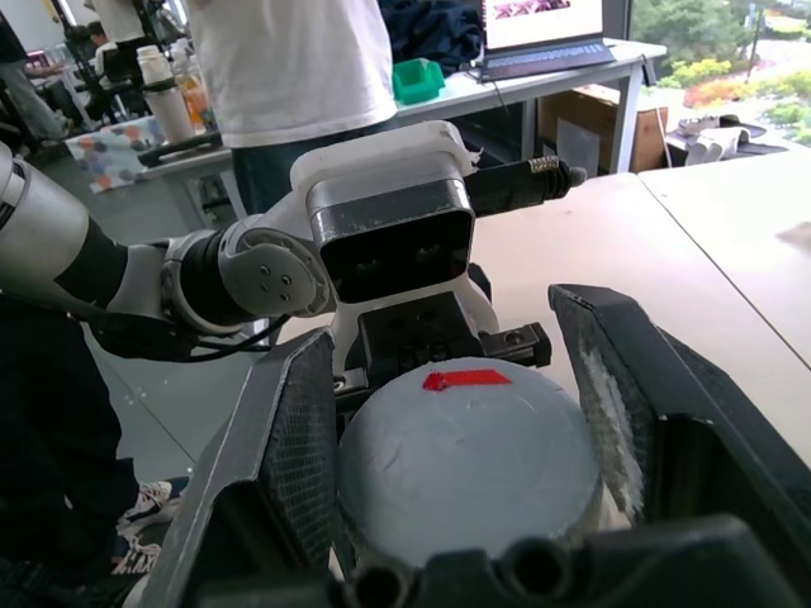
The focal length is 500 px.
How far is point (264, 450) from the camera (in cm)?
6.5
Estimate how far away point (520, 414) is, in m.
0.09
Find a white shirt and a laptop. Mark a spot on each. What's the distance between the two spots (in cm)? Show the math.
White shirt: pixel (297, 70), depth ≈ 92.3 cm
Laptop: pixel (548, 24), depth ≈ 124.1 cm
Difference in the image plane ≈ 62.2 cm
Depth difference = 124.1 - 92.3 = 31.8 cm
Straight-line distance = sqrt(difference in the image plane^2 + depth difference^2) = sqrt(62.2^2 + 31.8^2) = 69.9 cm
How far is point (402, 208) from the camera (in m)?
0.12
